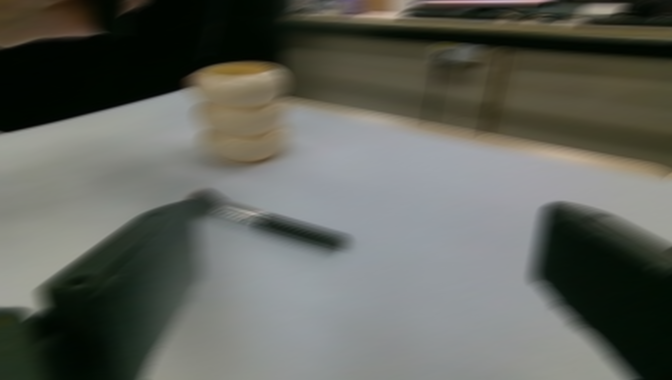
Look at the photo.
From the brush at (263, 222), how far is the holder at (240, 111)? 5.7 inches
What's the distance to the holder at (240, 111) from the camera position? 14.5 inches
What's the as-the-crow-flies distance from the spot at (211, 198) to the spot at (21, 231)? 6.2 inches
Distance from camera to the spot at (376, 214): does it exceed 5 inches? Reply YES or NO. YES
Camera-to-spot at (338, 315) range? 8.4 inches
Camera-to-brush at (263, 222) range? 11.3 inches
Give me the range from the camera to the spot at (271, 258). 10.3 inches
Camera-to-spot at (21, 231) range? 11.4 inches
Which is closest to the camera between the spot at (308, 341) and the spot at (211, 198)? the spot at (308, 341)
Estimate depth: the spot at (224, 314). 8.5 inches
